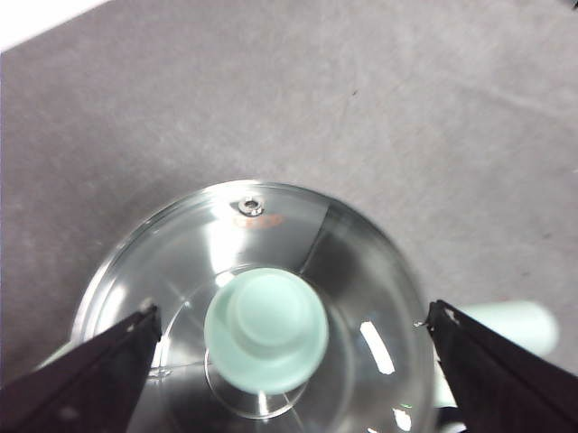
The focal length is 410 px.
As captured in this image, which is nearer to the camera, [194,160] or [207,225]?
[207,225]

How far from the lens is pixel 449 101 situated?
467 mm

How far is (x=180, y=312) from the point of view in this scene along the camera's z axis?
9.08 inches

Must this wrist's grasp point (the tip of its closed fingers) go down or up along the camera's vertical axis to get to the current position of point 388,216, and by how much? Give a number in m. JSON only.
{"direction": "up", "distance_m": 0.030}

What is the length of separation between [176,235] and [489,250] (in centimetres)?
30.2

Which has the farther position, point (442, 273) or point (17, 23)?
point (17, 23)

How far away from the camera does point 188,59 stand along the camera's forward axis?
0.445 m

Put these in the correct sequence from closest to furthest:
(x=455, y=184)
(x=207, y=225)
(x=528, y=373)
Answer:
(x=528, y=373), (x=207, y=225), (x=455, y=184)

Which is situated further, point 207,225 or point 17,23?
point 17,23

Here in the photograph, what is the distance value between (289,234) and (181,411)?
111 millimetres

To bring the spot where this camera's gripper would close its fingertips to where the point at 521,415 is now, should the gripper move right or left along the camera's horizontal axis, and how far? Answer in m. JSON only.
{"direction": "right", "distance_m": 0.043}

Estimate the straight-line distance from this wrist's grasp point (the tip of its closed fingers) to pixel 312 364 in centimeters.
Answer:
4.7

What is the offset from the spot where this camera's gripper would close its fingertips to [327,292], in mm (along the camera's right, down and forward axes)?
(18, 16, 123)

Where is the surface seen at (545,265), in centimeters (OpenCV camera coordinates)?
(23.3, 4.6, 38.5)

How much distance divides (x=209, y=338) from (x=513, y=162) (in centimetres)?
39.6

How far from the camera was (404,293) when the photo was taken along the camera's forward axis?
0.205 metres

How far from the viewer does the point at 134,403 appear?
10.8 centimetres

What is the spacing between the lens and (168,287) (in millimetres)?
217

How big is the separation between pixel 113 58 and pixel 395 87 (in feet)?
1.006

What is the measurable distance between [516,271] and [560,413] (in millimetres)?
347

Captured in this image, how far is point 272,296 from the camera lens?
0.489 ft

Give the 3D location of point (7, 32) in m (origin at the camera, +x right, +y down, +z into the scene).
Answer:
(-0.296, -0.190, 0.419)

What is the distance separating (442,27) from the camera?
0.527 meters

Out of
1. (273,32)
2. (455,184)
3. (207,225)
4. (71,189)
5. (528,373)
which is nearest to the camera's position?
(528,373)

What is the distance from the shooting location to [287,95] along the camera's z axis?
441 mm

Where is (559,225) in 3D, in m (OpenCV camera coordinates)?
(0.261, 0.008, 0.408)

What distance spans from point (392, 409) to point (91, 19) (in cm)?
48.7
